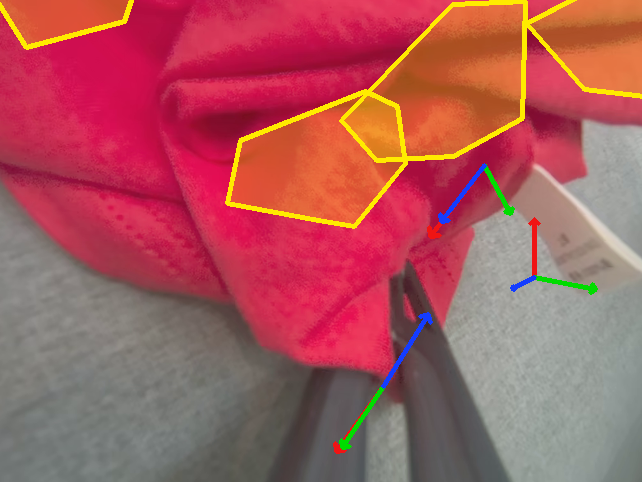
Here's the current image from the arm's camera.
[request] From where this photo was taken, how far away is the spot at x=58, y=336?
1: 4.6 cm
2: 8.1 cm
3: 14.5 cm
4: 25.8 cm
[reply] 2: 8.1 cm
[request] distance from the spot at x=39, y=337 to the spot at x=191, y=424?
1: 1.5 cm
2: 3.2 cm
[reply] 2: 3.2 cm
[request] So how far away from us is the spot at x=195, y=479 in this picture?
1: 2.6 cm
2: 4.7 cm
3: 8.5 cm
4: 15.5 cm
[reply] 3: 8.5 cm
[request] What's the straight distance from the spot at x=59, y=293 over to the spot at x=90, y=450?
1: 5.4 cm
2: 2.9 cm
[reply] 2: 2.9 cm
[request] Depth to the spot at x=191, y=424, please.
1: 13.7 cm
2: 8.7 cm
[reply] 2: 8.7 cm
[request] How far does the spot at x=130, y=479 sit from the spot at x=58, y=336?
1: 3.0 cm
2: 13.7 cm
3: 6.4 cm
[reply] 1: 3.0 cm
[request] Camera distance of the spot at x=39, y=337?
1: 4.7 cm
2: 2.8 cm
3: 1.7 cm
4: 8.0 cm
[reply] 4: 8.0 cm
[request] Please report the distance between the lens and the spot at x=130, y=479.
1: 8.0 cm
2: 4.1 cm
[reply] 1: 8.0 cm
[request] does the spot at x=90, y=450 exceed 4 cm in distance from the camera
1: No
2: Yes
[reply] 2: Yes
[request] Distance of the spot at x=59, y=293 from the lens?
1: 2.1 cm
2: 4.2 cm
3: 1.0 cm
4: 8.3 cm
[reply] 4: 8.3 cm
